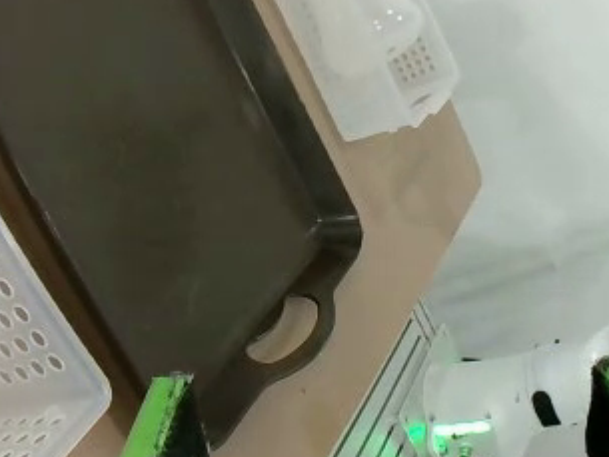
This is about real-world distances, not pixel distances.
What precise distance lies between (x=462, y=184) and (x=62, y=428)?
29.41 inches

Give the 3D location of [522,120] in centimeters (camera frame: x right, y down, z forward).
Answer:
(50.1, -24.6, 160.6)

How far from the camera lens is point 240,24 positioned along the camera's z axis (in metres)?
0.553

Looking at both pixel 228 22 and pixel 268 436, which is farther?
pixel 228 22

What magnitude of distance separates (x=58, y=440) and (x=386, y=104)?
0.470 meters

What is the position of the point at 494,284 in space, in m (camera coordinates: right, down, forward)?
(0.483, 0.147, 1.811)

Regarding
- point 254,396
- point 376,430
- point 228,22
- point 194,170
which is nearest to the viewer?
point 254,396

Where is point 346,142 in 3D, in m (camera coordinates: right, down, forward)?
(0.040, -0.082, 0.690)

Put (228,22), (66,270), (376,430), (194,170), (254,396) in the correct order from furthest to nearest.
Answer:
(376,430) > (228,22) > (194,170) > (254,396) > (66,270)

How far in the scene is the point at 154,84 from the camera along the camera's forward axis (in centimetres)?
46.9

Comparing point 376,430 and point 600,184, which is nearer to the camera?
point 376,430

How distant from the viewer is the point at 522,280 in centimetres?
177.7

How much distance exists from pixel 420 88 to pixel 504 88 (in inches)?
35.37

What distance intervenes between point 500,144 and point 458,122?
71.1 cm

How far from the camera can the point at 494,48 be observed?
1556 millimetres

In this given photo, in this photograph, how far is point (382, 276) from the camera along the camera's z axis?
67.1 cm

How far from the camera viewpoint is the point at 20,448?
264 millimetres

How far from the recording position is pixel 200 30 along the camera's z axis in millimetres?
530

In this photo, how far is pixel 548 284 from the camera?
5.743 feet

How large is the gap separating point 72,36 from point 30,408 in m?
0.228

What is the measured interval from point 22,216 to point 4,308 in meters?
0.095

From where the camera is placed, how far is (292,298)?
532mm

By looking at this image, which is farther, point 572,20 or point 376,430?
point 572,20
